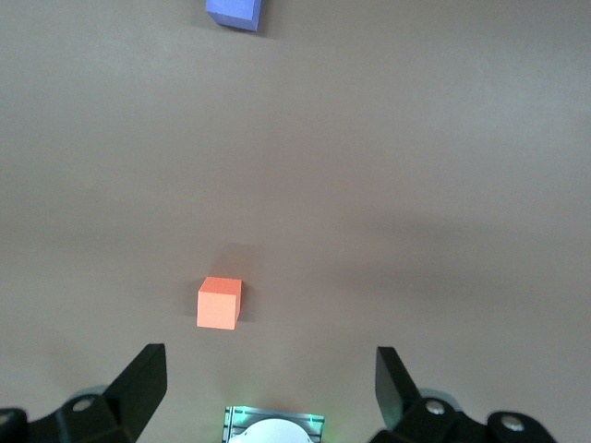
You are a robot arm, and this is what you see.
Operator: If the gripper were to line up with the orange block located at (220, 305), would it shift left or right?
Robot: left
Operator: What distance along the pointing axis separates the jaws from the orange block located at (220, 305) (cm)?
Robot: 38.6 cm
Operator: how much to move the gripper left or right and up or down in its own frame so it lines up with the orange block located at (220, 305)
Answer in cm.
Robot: left 10.7 cm / down 11.4 cm
